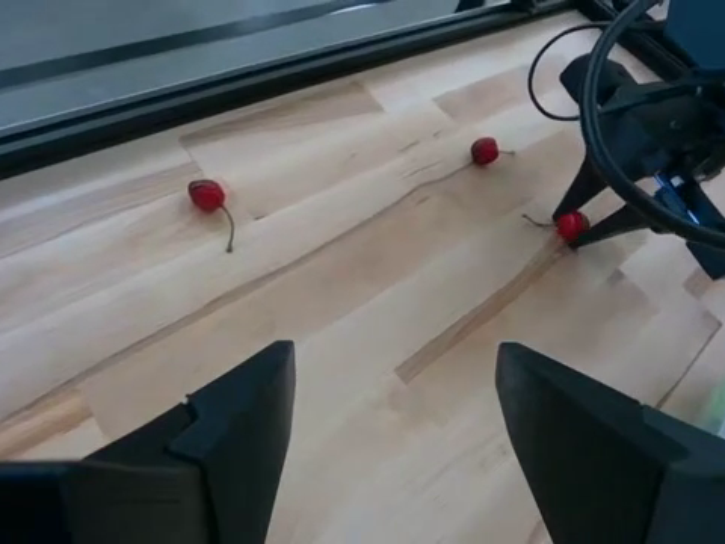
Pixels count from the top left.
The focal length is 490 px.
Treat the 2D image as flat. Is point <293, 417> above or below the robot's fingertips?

below

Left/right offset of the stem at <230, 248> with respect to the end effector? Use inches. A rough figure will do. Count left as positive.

3

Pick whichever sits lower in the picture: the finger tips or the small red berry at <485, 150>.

the finger tips

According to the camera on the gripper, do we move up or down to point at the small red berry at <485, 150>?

up

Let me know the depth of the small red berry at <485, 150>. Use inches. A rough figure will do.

16

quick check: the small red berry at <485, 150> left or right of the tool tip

right

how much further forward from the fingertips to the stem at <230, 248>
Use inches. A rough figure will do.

8

